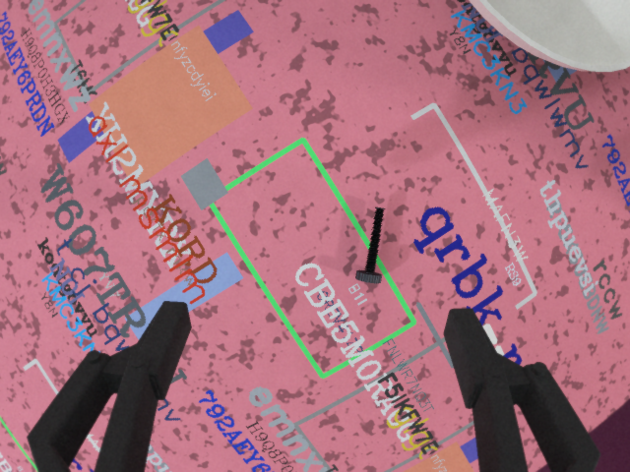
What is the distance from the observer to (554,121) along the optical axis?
0.625 ft

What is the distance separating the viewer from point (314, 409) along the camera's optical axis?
7.94 inches

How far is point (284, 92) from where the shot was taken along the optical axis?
7.45 inches

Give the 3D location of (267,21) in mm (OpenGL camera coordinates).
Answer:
(-23, 105, -186)

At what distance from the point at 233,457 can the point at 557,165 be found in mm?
232

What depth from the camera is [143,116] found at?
0.622 ft

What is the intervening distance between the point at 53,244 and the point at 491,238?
0.227m

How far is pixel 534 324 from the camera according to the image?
0.199 metres

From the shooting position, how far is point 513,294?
197mm

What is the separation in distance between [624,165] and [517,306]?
10.5cm

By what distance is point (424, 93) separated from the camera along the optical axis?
0.189m

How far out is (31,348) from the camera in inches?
7.84

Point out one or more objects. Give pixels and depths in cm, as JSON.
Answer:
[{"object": "bolt", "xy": [372, 252], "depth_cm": 18.7}]

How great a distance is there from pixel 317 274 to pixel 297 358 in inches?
1.69

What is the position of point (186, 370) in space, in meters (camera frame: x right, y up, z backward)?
(-0.065, -0.069, -0.200)
